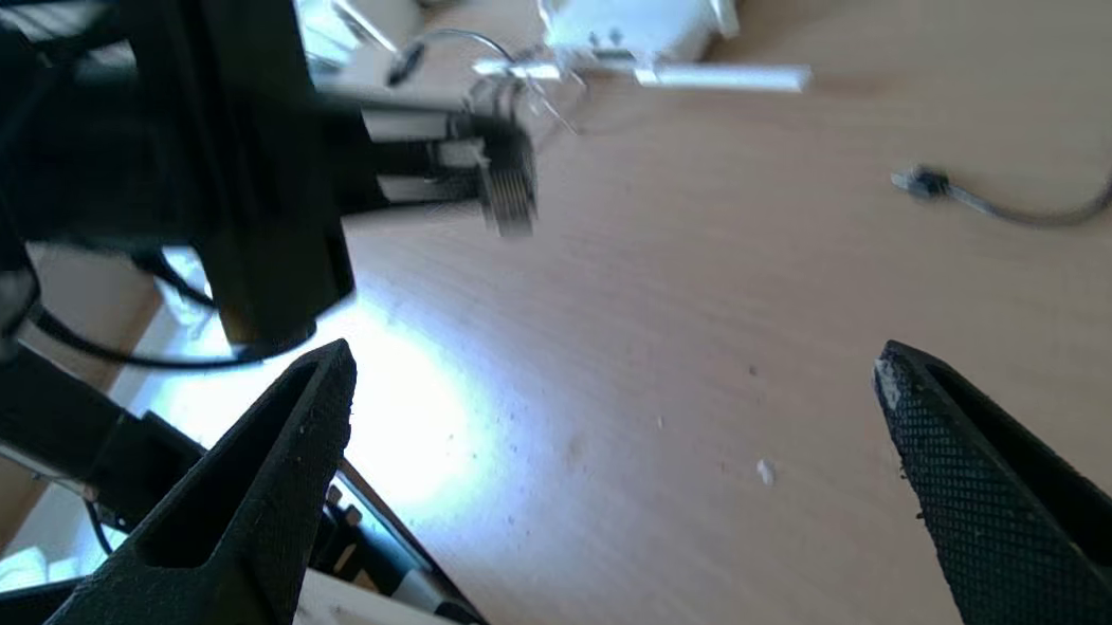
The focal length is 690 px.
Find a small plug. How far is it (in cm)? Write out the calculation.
Position in the image: (924, 181)
Edge pixels: (892, 182), (949, 182)
Size in pixels = 949 - 892 = 57 px
True size: about 3.0 cm
Distance = focal length * true size / size in pixels = 690 * 3.0 / 57 = 36.3 cm
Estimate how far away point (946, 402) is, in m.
0.098
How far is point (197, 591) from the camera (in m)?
0.069
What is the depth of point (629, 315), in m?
0.495
